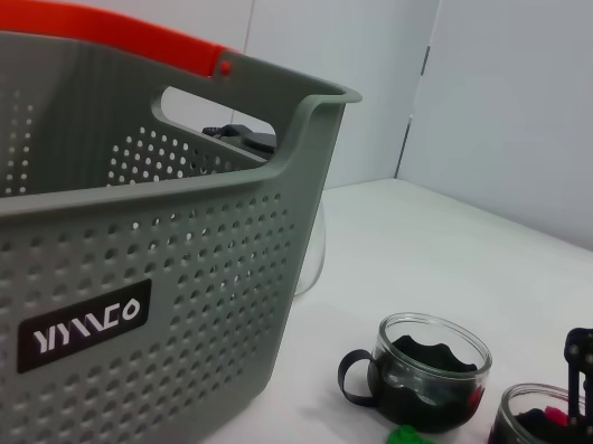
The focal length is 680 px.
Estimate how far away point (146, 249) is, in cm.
27.4
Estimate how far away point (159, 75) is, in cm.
48.1
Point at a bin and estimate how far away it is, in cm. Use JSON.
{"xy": [135, 277], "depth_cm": 27.4}
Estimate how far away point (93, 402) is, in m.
0.277
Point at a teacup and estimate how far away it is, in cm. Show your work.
Position in the image: (431, 370)
Edge pixels: (374, 349), (480, 399)
Size in pixels = sqrt((480 - 374)^2 + (399 - 349)^2) = 117 px
True size ≈ 7.2 cm
Distance from the camera = focal length * true size / size in pixels = 680 * 7.2 / 117 = 41.8 cm
